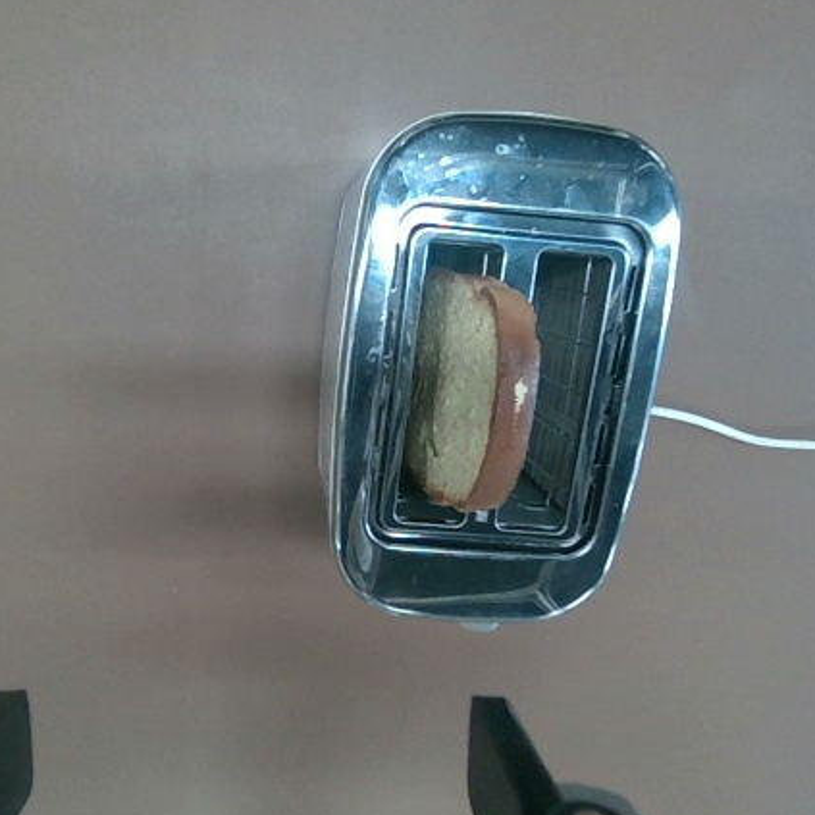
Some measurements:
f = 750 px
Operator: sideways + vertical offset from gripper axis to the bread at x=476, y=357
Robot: You'd move 8.5 cm right and 7.7 cm up.
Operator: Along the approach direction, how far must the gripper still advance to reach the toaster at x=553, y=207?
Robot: About 19.1 cm, forward only.
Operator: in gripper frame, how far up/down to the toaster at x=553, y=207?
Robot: Go 14.5 cm up.
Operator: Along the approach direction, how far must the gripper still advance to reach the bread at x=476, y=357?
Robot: About 16.7 cm, forward only.
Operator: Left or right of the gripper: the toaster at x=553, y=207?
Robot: I'm going with right.
